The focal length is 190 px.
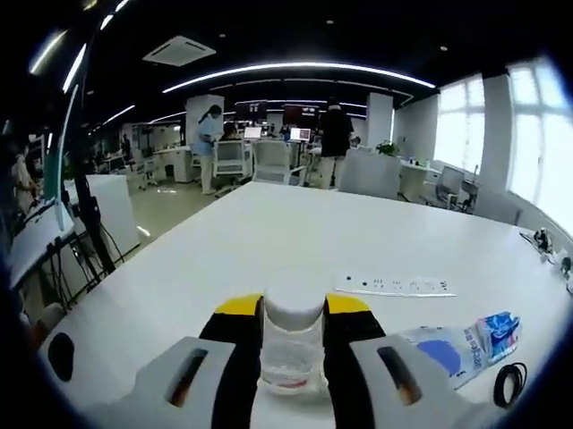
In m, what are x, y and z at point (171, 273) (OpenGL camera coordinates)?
(-0.241, -0.122, -0.306)

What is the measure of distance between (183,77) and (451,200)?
19.040 ft

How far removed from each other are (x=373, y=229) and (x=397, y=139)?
638.0cm

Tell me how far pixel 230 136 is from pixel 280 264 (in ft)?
9.05

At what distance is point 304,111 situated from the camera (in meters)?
2.93

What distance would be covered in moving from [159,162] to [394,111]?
297.89 inches

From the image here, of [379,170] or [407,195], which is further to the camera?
[407,195]

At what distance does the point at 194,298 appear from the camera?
0.871ft

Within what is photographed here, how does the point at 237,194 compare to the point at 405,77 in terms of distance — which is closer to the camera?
the point at 237,194

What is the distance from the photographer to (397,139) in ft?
17.70

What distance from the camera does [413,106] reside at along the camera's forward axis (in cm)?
410.7

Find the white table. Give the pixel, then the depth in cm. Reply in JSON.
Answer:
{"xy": [295, 223], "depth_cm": 54.1}

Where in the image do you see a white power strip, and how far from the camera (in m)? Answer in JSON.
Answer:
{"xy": [396, 286], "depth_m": 0.309}

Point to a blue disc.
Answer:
(445,350)

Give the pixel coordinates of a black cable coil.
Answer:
(507, 384)

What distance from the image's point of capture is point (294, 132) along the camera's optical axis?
3.15 meters

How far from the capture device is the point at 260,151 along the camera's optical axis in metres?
2.19

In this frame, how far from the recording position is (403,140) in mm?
4948

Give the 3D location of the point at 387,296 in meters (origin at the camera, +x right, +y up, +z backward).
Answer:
(0.172, -0.152, -0.289)

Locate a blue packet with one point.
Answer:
[498, 327]

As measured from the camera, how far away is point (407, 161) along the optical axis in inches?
119.03

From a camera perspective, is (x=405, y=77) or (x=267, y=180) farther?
(x=405, y=77)

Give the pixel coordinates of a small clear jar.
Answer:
(292, 349)
